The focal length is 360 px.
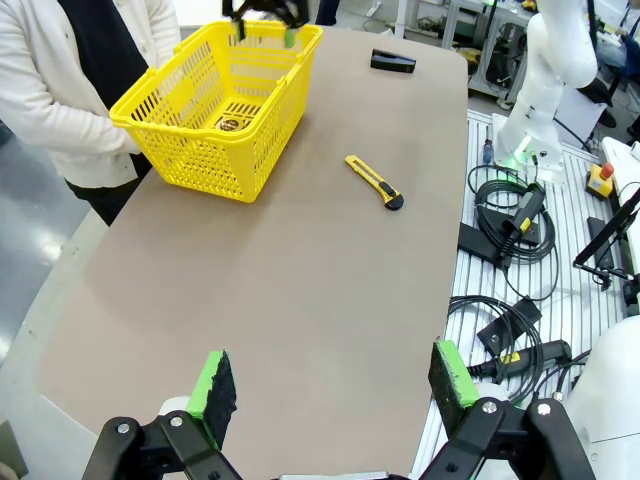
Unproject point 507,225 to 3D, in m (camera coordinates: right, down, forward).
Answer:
(0.427, -0.040, 0.738)

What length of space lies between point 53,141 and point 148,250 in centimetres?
29.6

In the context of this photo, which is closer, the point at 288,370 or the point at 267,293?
the point at 288,370

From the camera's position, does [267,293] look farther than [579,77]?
No

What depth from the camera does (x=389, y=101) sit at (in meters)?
0.776

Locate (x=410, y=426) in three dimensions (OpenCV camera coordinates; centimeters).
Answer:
(12.3, 24.2, 42.6)

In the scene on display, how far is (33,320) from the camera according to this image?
1.395m

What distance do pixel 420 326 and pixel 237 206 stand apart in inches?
14.17

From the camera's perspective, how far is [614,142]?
0.840 meters

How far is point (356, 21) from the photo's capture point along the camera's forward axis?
2.892m

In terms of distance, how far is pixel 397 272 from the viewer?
548mm

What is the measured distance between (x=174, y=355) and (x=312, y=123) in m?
0.521

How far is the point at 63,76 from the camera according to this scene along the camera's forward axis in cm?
50.4

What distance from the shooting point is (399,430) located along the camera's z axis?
42.4cm

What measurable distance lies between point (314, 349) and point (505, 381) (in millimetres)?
372

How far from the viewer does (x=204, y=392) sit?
10.6cm

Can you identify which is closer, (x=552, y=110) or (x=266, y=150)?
(x=266, y=150)

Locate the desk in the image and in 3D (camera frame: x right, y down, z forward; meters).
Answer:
(271,290), at (-0.069, 0.070, 0.533)
